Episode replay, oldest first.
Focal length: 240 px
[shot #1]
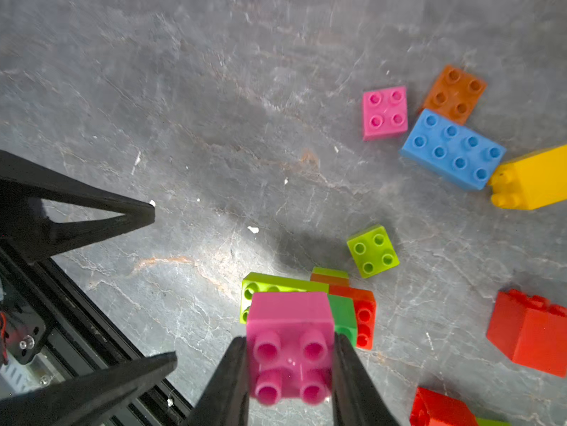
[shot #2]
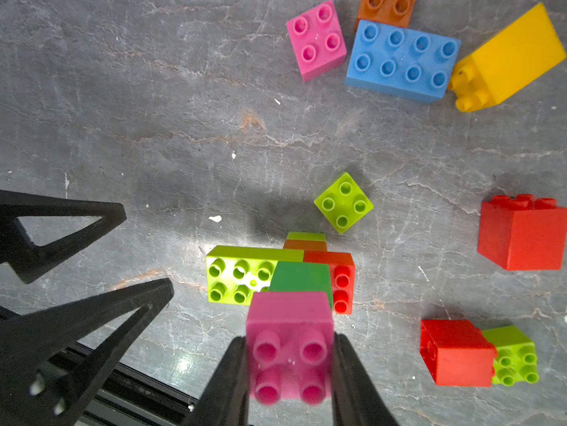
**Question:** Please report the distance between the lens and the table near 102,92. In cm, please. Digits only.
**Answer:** 20.2

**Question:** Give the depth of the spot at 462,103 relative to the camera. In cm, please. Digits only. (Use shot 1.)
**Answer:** 16.9

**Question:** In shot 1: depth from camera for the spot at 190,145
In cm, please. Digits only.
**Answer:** 24.3

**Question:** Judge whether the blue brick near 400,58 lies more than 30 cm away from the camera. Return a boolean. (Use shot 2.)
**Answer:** False

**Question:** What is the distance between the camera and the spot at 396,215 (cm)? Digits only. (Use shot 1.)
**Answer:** 20.4

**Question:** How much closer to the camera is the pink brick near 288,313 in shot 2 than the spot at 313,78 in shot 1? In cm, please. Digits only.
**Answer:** 12.5

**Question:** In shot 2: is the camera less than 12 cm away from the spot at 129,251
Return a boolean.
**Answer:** False

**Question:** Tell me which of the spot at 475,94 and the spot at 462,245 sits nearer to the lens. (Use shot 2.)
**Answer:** spot at 475,94

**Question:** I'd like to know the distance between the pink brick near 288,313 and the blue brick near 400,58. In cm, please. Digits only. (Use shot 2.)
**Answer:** 15.7

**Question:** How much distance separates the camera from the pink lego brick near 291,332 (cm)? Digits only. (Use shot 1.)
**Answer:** 8.4

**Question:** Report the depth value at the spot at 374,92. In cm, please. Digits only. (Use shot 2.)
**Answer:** 17.2

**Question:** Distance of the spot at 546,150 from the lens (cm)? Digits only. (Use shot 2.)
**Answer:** 16.4

